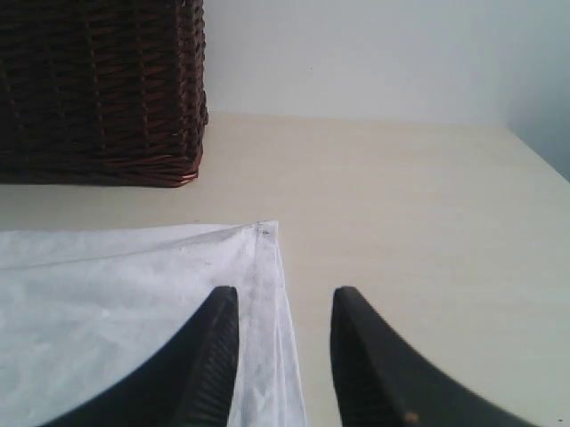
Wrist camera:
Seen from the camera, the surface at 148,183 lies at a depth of 50.4 cm.
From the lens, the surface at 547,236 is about 47.9 cm away.
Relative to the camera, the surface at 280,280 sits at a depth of 39.0 cm.
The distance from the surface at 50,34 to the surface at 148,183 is 17.6 cm.
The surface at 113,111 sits 45.9 cm from the camera.
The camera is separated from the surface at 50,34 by 41.0 cm.
